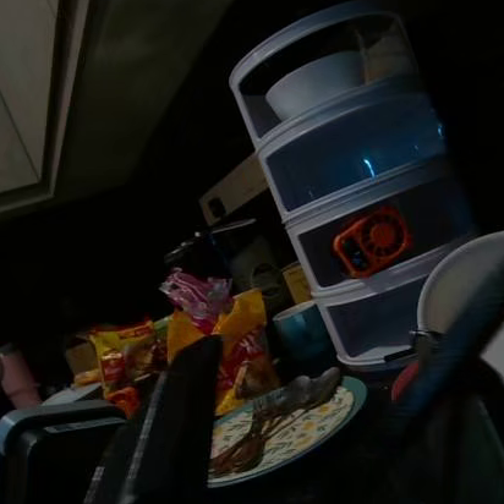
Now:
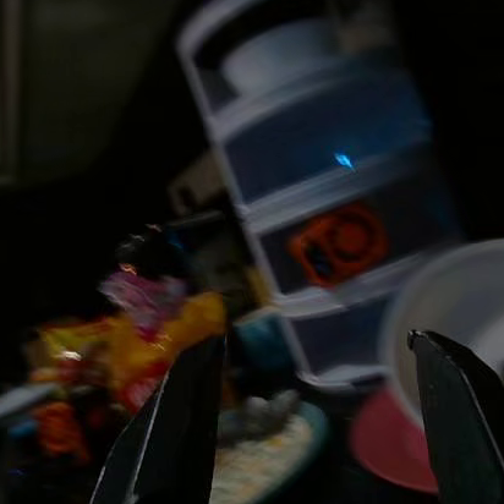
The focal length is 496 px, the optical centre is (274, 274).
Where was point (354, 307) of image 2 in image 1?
[386, 294]
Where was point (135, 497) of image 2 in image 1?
on the gripper
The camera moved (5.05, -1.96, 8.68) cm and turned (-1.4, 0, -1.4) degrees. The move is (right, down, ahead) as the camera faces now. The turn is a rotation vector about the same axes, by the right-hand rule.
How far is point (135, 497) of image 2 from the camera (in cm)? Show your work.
In image 1: it moves with the camera, so can't triangulate
Estimated depth: about 6.4 cm
